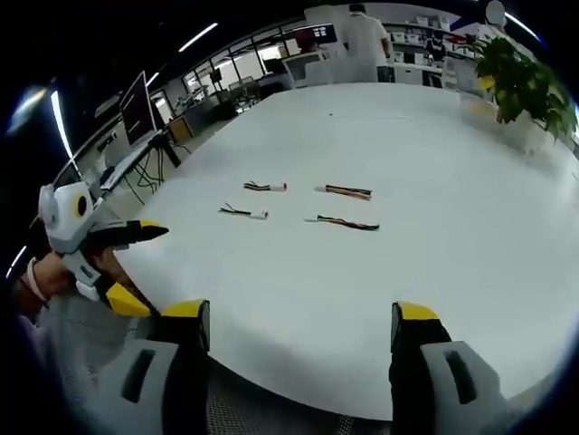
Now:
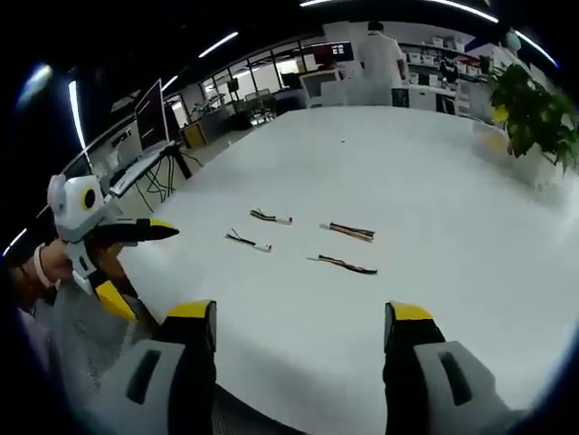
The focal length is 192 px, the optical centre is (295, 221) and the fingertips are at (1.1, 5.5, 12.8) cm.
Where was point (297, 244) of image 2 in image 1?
[293, 208]
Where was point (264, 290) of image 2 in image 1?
[263, 257]
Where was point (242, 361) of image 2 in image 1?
[238, 345]
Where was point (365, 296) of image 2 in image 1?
[369, 252]
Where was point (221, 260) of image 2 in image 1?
[216, 235]
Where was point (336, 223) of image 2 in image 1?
[331, 185]
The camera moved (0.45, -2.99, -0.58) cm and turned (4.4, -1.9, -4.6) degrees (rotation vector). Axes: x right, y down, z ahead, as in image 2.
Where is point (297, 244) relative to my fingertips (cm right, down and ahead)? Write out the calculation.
In image 1: (293, 208)
Lens distortion: small
Corrected for the turn = (293, 208) rotated by (-4.4, 1.9, 4.6) degrees = (300, 223)
Parallax in y = 223 - 244 = -21 px
Pixels from centre = 223 - 221 = 2 px
Depth = (focal length * move down - pixels from centre * move ahead) / parallax = (192 * (-2.99) - 2 * (-0.58)) / (-21) = (-574.08 - (-1.16)) / (-21) = -572.92 / (-21) = 27.3 cm
Right of the camera = (x - centre x) * depth / focal length = (297 - 295) * 27.3 / 192 = 0.3 cm
Down from the camera = (y - centre y) * depth / focal length = (244 - 221) * 27.3 / 192 = 3.3 cm
From the fingertips = (right, down, depth) - fingertips = (0.3, 3.3, 27.3) - (1.1, 5.5, 12.8) = (-0.8, -2.2, 14.5) cm
Is that point where the fingertips would close? no
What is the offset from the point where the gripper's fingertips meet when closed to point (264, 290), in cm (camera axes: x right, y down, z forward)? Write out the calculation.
In image 1: (263, 257)
Lens distortion: too large to triangulate
Depth ~ 22.9 cm
Right of the camera ~ -3.9 cm
Down from the camera ~ 8.7 cm
From the fingertips = (right, down, depth) - fingertips = (-3.9, 8.7, 22.9) - (1.1, 5.5, 12.8) = (-5.0, 3.2, 10.1) cm
Is that point where the fingertips would close? no
